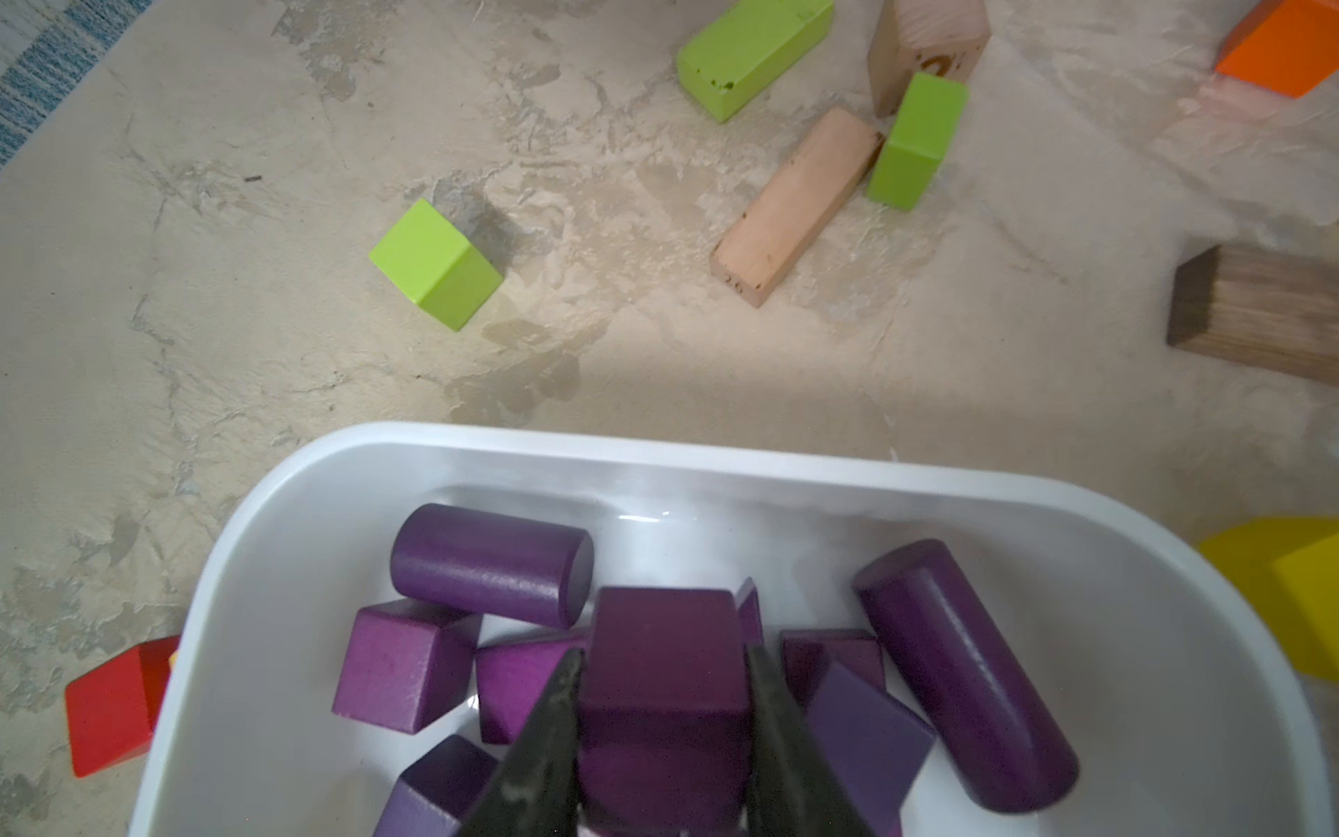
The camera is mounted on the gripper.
(1) how wide would u say the purple cube at 411,643 is
Use m.
Solution: 0.040
(2) Depth of the white storage bin at 1151,658 from the viewer? Use m.
Solution: 0.105
(3) distance camera the red cube at 114,699
Use m.
Solution: 0.159
